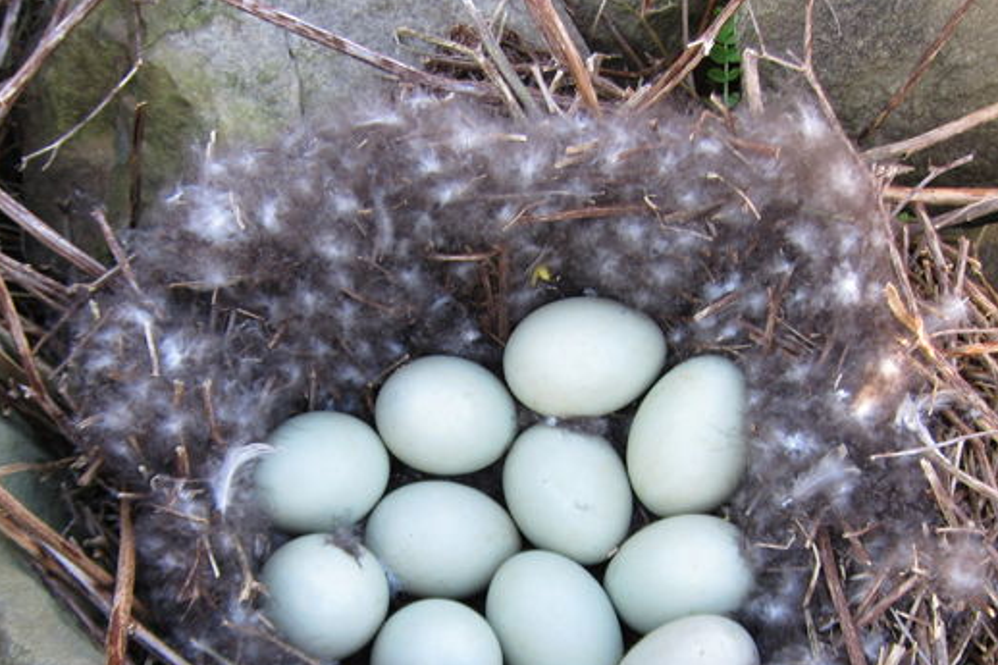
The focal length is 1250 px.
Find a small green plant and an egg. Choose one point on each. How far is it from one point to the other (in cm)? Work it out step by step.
Small green plant: pixel (725, 62), depth ≈ 47.6 cm
Egg: pixel (582, 357), depth ≈ 45.8 cm
Offset across the image ≈ 12.7 cm
Depth offset = 47.6 − 45.8 = 1.8 cm
Straight-line distance = √(offset across the image² + depth offset²) = √(12.7² + 1.8²) = 12.8 cm
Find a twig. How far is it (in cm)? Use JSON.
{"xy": [852, 650], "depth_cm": 40.1}
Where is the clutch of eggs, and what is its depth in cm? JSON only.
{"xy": [540, 511], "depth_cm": 47.1}
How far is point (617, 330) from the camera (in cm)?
46.0
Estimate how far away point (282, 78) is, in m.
0.467
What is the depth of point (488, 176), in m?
0.435
